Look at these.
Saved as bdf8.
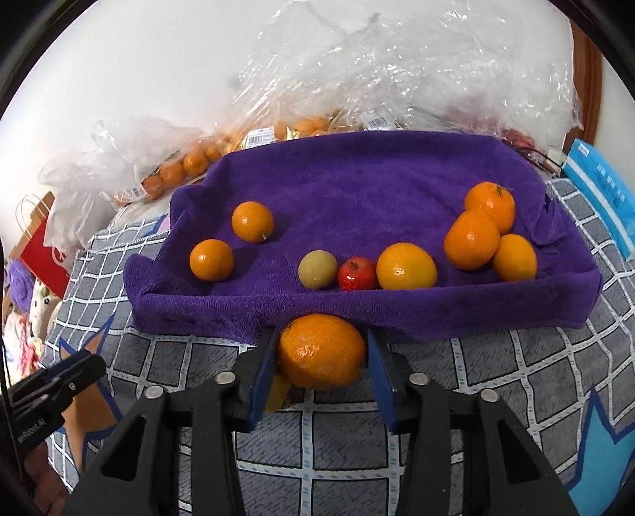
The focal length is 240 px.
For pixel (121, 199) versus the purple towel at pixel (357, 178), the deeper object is pixel (121, 199).
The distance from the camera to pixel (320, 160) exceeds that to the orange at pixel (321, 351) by 15 centimetres.
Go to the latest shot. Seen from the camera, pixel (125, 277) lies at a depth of 14 centimetres.
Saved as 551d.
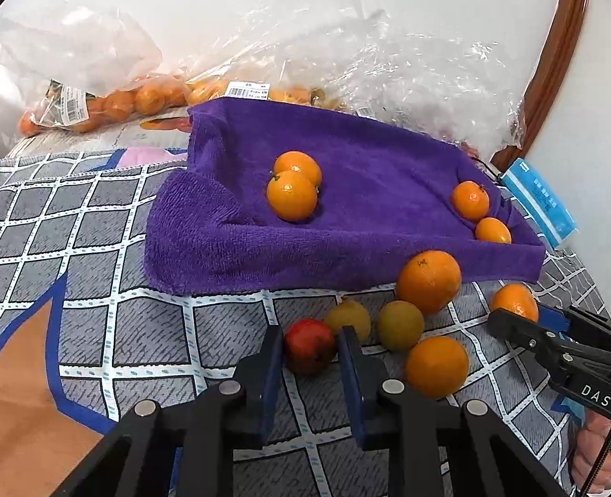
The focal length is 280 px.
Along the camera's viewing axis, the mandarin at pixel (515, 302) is 15 centimetres out.
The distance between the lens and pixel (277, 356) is 10 centimetres.
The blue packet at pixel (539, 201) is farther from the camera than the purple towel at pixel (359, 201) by 10 centimetres.
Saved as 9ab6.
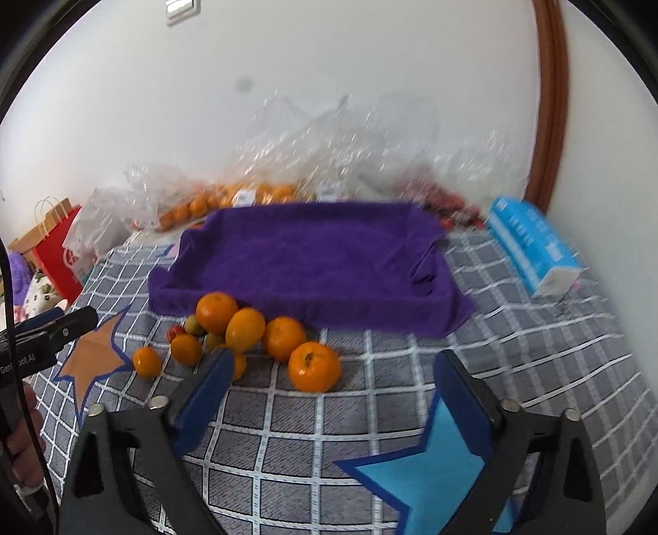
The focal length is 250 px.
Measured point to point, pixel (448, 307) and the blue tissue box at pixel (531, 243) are 16 centimetres apart.
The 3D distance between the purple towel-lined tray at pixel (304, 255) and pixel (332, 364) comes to 18 centimetres.
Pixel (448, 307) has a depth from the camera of 22 centimetres.
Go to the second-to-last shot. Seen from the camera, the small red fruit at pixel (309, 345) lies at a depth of 11 centimetres.
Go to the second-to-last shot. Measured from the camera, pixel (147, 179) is 19 centimetres away.
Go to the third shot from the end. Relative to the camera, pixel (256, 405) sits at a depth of 7 centimetres.
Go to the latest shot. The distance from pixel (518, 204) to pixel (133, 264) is 65 centimetres.
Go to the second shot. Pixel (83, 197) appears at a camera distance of 16 centimetres.
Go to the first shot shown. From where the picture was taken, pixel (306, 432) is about 11 centimetres away.
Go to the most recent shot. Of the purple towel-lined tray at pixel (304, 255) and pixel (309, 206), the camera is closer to the purple towel-lined tray at pixel (304, 255).
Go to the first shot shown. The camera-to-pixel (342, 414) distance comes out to 11 centimetres.
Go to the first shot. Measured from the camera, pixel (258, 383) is 8 centimetres away.
